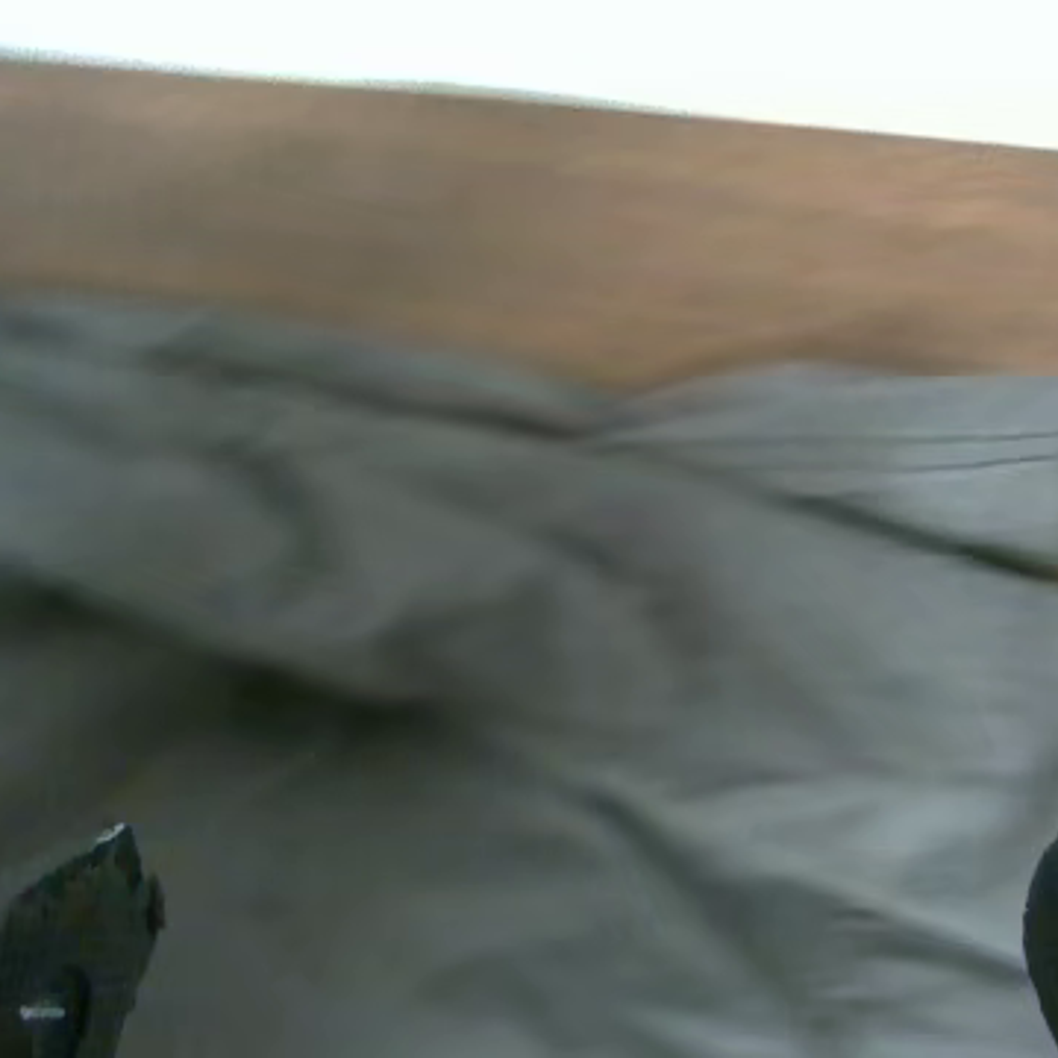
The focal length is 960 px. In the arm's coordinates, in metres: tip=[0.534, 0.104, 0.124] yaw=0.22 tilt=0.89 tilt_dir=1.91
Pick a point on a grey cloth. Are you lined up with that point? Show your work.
Grey cloth: at (592, 715)
Spot straight below the gripper: (673, 938)
Gap right in the picture ≈ -0.019 m
Gap up in the picture ≈ 0.051 m
Picture right, in the arm's axes = (cos(yaw), sin(yaw)) = (cos(0.22), sin(0.22)) = (0.976, 0.218)
Picture up, in the arm's axes = (-sin(yaw), cos(yaw)) = (-0.218, 0.976)
Move = gap right × picture right + gap up × picture up = -0.019 × (0.976, 0.218) + 0.051 × (-0.218, 0.976) = (-0.030, 0.046) m
Target = tip + move = (0.534, 0.104) + (-0.030, 0.046) = (0.504, 0.150) m
Distance to move = √((-0.030)² + 0.046²) = 0.055 m
Lined up (within 0.02 m)? 0.055 ≥ 0.02, so no
